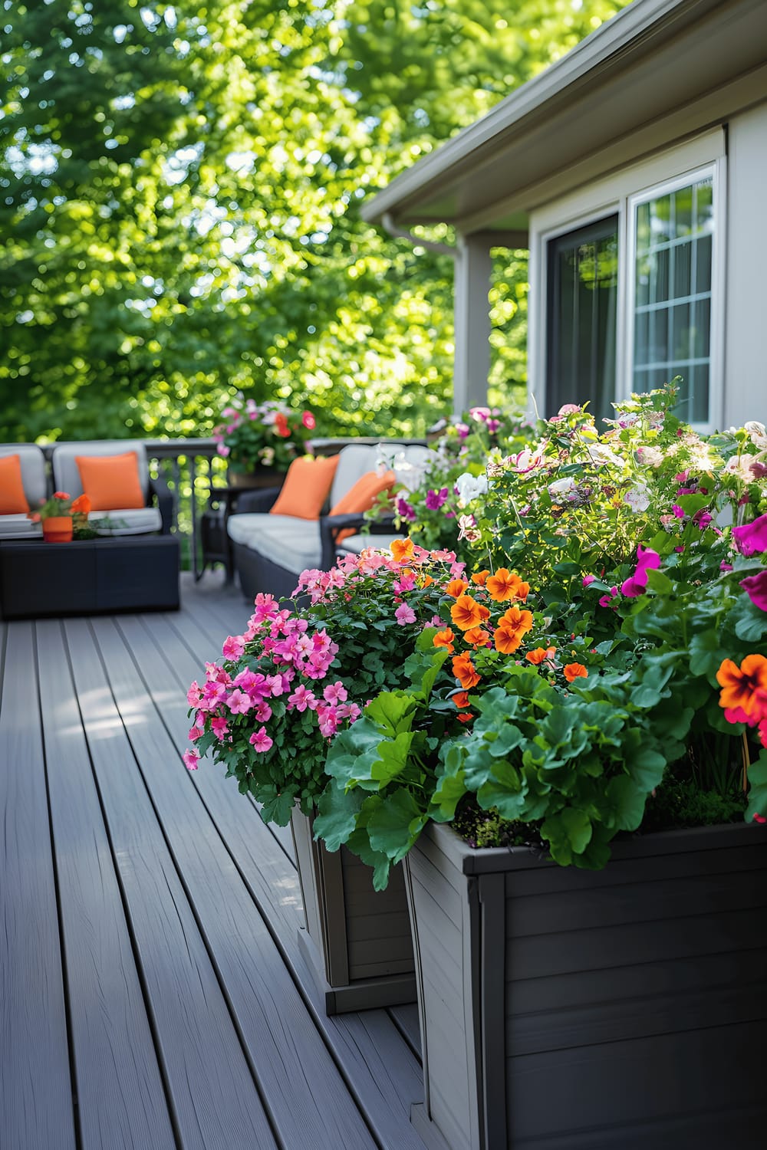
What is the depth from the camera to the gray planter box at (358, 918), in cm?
212.5
